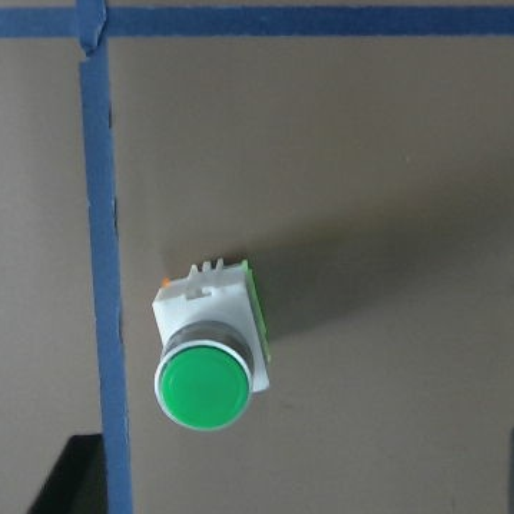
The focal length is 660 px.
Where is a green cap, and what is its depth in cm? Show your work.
Location: (204, 381)
Endpoints: (159, 387), (248, 387)
Size in pixels = 248 − 159 = 89 px
True size ≈ 2.4 cm
Distance = focal length × true size ÷ size in pixels = 660 × 2.4 ÷ 89 = 17.8 cm
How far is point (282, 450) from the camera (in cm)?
24.9
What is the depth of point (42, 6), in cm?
21.7
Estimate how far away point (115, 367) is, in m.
0.241
